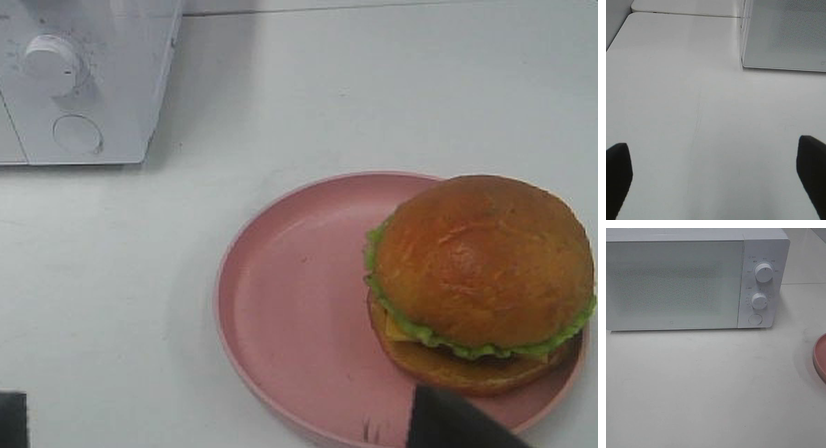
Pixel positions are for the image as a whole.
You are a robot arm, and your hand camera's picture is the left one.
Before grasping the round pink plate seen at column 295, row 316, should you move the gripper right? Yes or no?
yes
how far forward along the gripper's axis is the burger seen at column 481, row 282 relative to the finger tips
20.5 cm
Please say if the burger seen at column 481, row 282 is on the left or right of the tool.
right
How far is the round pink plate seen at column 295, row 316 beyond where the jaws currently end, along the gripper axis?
29.8 cm
